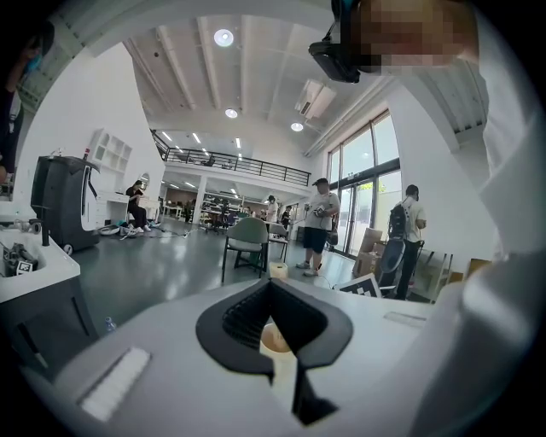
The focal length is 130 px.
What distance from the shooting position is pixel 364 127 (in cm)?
331.4

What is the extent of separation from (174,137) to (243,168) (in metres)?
5.577

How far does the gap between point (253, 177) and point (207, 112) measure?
470.2 centimetres

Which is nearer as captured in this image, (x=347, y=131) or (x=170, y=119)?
(x=347, y=131)

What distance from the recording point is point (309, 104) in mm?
3380

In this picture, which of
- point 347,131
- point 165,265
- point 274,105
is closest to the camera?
point 165,265

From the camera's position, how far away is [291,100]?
444.3 cm

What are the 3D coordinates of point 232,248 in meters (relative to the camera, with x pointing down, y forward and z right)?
(0.387, 1.439, -0.411)

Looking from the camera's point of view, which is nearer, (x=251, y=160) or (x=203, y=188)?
(x=203, y=188)

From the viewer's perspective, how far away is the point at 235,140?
672.4cm

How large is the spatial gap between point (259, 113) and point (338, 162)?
4691 millimetres

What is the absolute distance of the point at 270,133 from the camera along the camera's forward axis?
248.70 inches

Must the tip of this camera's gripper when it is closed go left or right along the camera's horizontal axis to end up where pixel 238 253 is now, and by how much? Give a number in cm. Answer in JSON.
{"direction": "left", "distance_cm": 42.9}

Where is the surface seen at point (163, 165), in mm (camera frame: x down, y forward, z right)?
(-1817, 3723, -3769)

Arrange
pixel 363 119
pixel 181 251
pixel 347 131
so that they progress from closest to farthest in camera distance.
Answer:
pixel 181 251 < pixel 363 119 < pixel 347 131

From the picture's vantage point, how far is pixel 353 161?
3.926 meters

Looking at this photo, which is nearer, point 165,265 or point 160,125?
point 165,265

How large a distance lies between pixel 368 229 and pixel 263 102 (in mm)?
6697

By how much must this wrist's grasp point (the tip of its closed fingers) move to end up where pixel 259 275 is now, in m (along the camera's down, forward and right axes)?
(0.685, 1.390, -0.109)

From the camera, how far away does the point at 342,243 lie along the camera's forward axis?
12.987ft

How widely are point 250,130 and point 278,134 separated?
1543mm

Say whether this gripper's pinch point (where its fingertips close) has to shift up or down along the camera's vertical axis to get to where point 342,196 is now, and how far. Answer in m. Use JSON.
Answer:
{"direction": "up", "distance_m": 0.749}

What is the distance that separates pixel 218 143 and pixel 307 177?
581.7 cm

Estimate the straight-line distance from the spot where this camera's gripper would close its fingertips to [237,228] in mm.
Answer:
1260

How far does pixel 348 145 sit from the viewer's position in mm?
4230

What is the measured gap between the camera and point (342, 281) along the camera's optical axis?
1.816 metres

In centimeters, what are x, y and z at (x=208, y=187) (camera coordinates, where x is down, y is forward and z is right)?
(-175.4, 753.1, -369.9)
